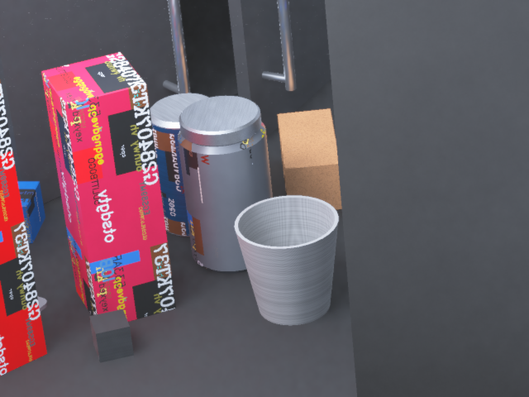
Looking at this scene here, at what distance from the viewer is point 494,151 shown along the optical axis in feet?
4.581

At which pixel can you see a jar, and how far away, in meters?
[221, 175], 1.774 meters

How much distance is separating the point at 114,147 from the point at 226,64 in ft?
1.625

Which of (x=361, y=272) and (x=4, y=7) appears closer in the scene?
(x=361, y=272)

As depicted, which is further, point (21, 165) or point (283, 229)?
point (21, 165)

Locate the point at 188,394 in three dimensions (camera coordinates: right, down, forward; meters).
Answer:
(-0.062, 0.162, 1.670)

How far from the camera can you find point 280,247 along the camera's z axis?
1695mm

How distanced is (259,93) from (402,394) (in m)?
0.579

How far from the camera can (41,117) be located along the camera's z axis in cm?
193.1

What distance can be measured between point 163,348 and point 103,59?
0.825ft

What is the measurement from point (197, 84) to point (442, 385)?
71.7cm

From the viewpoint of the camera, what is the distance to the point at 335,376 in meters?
1.674

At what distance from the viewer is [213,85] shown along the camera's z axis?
2.131 m

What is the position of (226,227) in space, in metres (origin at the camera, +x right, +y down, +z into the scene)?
(-0.034, 0.026, 1.800)

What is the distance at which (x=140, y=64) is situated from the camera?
199.0 cm

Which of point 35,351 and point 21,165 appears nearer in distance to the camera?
point 35,351

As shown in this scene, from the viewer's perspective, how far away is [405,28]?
4.452 ft

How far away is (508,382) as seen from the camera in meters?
1.490
